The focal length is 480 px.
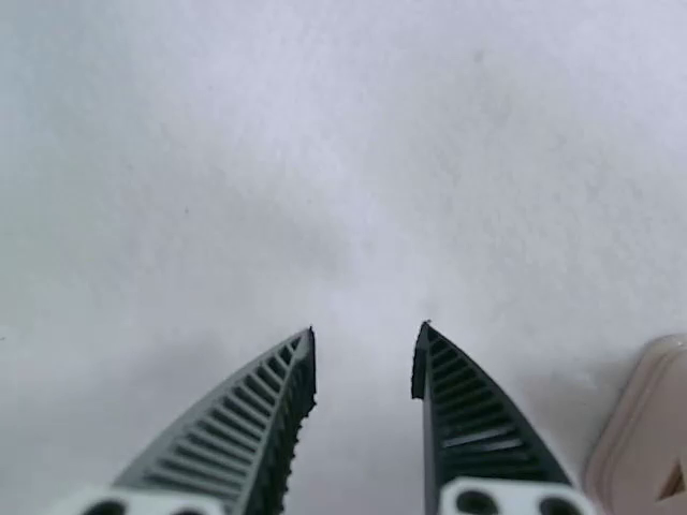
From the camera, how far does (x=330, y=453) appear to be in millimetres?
154

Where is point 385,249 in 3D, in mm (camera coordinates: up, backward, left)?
(3, -158, -14)

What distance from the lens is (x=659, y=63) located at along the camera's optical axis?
169mm

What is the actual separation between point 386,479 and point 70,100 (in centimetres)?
15.5

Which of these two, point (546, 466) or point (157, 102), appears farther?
point (157, 102)

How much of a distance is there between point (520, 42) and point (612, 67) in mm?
34

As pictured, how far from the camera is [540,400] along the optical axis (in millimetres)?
160

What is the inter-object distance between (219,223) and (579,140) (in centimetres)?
12.3

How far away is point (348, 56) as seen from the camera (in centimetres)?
15.9

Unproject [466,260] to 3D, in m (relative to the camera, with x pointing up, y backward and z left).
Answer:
(-0.001, -0.160, -0.041)

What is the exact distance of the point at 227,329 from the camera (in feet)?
0.500

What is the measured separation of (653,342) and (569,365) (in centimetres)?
3.1

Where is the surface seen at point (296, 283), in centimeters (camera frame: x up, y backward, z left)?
(-0.8, -15.5, 1.5)

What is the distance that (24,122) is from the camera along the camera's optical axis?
0.149 meters

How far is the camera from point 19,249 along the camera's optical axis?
14.8 centimetres

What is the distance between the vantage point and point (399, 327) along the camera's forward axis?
0.157m

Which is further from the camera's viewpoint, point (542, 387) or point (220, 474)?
point (542, 387)

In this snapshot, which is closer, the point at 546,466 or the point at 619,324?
the point at 546,466

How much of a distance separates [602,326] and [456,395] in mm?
93

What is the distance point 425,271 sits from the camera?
15.9 centimetres

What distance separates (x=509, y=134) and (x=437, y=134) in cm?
2.5
